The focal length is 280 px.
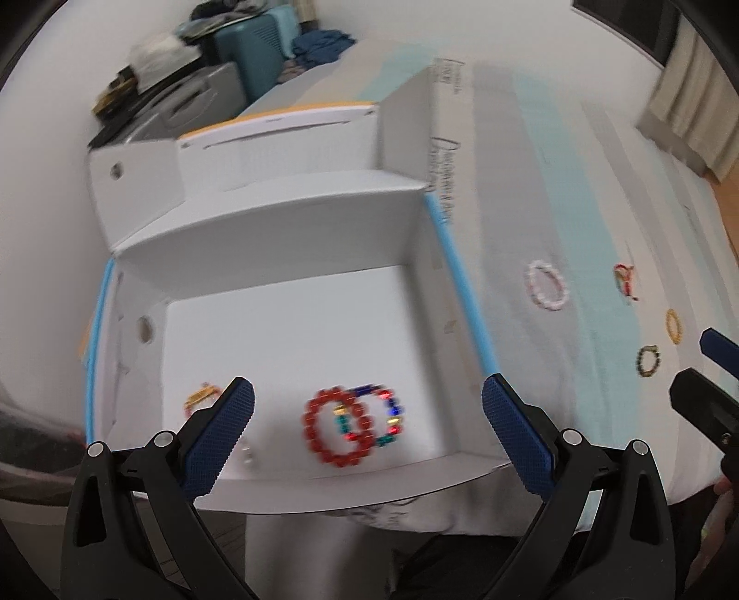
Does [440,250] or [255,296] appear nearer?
[440,250]

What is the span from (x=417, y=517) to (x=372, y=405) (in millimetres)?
136

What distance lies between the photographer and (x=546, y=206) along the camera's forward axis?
40.9 centimetres

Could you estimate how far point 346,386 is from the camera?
0.279 meters

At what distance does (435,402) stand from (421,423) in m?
0.026

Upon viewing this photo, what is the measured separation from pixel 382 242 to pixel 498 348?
17.6cm

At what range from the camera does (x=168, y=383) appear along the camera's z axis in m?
0.273

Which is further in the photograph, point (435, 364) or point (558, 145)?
point (558, 145)

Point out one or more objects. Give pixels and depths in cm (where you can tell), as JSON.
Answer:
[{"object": "red bead bracelet", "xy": [339, 426]}, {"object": "white box", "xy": [295, 240], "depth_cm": 27.3}]

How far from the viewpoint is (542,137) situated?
0.536 meters

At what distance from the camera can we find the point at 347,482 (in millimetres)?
206

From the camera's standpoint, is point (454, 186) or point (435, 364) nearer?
point (435, 364)

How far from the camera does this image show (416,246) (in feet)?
0.983

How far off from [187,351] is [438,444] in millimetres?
301

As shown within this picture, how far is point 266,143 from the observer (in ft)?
1.254

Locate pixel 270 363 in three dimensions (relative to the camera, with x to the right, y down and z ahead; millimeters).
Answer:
(-103, 65, 288)

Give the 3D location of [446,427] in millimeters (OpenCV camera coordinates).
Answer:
(81, 125, 259)

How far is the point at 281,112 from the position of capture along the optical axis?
36.4 centimetres
